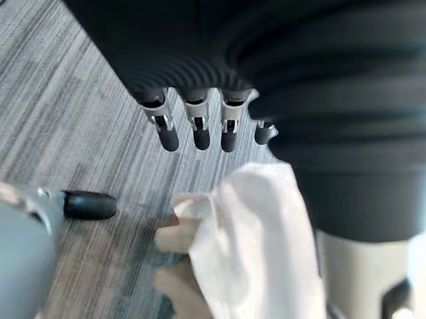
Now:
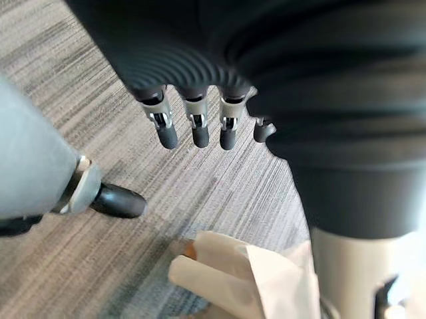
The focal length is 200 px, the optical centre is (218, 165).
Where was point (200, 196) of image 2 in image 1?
[168, 173]
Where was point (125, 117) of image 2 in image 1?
[67, 123]
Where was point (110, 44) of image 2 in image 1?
on the gripper
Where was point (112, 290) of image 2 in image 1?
[116, 275]
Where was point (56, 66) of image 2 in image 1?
out of view
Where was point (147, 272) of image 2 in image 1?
[142, 252]
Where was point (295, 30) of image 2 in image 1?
on the gripper
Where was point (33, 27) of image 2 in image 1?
out of view
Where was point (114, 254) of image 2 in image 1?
[107, 247]
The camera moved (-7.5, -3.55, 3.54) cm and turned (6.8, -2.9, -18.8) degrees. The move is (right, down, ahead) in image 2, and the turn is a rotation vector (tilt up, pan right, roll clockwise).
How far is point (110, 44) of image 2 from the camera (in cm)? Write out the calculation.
In image 1: it moves with the camera, so can't triangulate
Depth: about 7.0 cm
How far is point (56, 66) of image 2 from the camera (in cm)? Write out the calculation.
In image 1: out of view, so can't triangulate
Depth: about 47.0 cm
